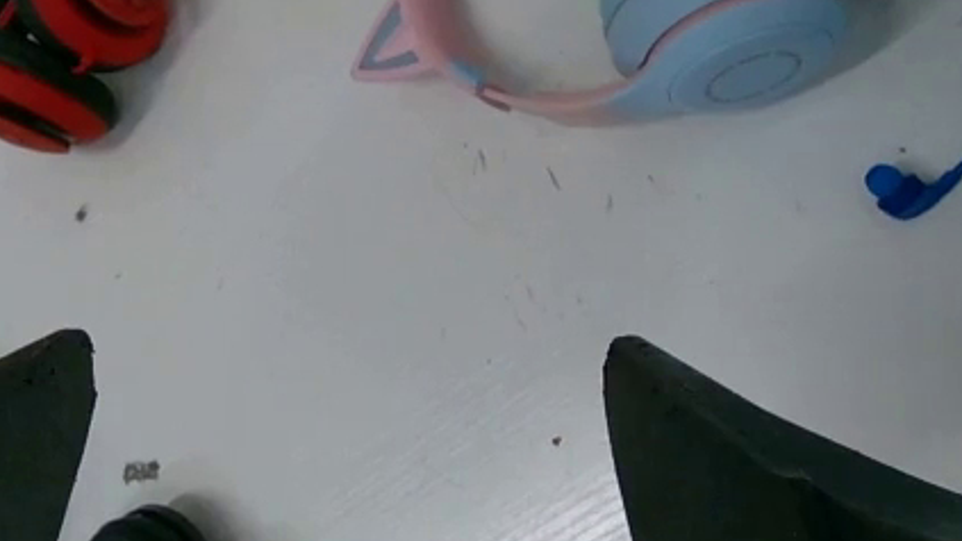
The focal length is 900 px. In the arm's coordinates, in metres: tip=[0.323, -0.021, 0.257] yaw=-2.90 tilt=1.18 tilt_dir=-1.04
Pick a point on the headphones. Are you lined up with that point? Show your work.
Headphones: at (726, 3)
Where the gripper would land if it went straight down: (720, 403)
Gap right in the picture ≈ 0.030 m
Gap up in the picture ≈ 0.127 m
Picture right, in the arm's axes = (cos(yaw), sin(yaw)) = (cos(-2.90), sin(-2.90)) = (-0.971, -0.239)
Picture up, in the arm's axes = (-sin(yaw), cos(yaw)) = (0.239, -0.971)
Move = gap right * picture right + gap up * picture up = 0.030 * (-0.971, -0.239) + 0.127 * (0.239, -0.971) = (0.001, -0.130) m
Goal = tip + move = (0.323, -0.021) + (0.001, -0.130) = (0.324, -0.151) m
Distance to move = sqrt(0.001^2 + (-0.130)^2) = 0.130 m
Lined up (within 0.02 m)? 0.130 >= 0.02, so no
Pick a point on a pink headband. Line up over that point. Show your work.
Pink headband: at (421, 37)
Where the gripper would land if it went straight down: (720, 403)
Gap right in the picture ≈ -0.110 m
Gap up in the picture ≈ 0.166 m
Picture right, in the arm's axes = (cos(yaw), sin(yaw)) = (cos(-2.90), sin(-2.90)) = (-0.971, -0.239)
Picture up, in the arm's axes = (-sin(yaw), cos(yaw)) = (0.239, -0.971)
Move = gap right * picture right + gap up * picture up = -0.110 * (-0.971, -0.239) + 0.166 * (0.239, -0.971) = (0.146, -0.135) m
Goal = tip + move = (0.323, -0.021) + (0.146, -0.135) = (0.469, -0.156) m
Distance to move = sqrt(0.146^2 + (-0.135)^2) = 0.199 m
Already lined up (within 0.02 m)? 0.199 >= 0.02, so no
